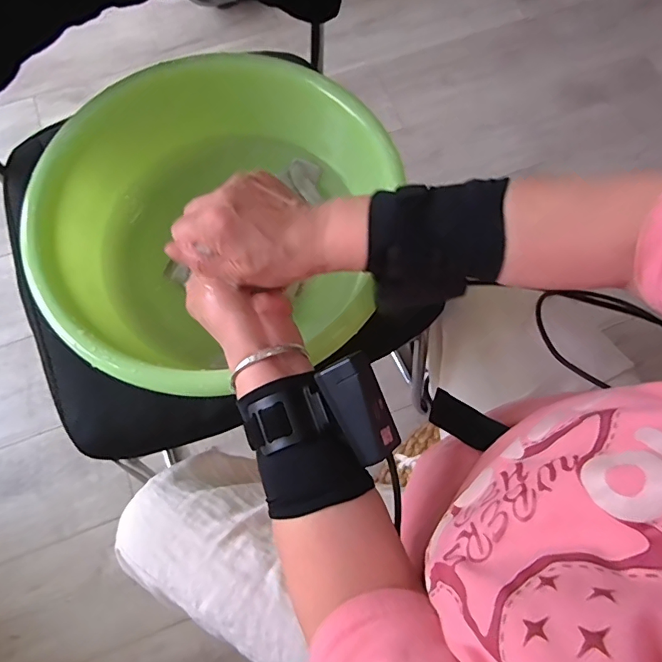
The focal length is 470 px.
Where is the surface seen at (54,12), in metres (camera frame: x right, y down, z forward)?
(-0.275, -0.316, 0.470)

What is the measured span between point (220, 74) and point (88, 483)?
0.737m

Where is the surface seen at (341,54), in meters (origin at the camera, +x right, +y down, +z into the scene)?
(0.026, -0.666, 1.140)

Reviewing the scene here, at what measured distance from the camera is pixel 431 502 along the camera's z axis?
37.8 centimetres

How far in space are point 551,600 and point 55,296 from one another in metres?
0.411

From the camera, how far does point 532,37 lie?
1.159m

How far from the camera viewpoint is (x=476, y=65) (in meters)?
1.135

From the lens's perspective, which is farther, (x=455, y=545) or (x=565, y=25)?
(x=565, y=25)

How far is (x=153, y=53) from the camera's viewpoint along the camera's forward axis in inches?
46.08

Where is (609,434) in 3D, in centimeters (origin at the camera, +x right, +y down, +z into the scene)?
(13.9, 5.2, 23.6)

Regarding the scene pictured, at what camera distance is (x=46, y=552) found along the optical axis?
33.00 inches

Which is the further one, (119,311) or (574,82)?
(574,82)

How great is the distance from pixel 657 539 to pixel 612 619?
0.164ft

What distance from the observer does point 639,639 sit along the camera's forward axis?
0.530 ft

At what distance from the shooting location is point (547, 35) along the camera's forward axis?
1188mm

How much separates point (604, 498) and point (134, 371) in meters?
0.332

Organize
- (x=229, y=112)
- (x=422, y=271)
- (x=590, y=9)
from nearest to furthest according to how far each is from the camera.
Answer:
(x=422, y=271)
(x=229, y=112)
(x=590, y=9)

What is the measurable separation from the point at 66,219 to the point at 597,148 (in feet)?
3.570

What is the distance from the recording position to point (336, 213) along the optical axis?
31.7cm

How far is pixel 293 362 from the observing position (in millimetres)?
338

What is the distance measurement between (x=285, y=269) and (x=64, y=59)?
1.200 meters

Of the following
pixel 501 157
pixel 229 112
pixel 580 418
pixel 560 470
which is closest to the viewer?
pixel 560 470
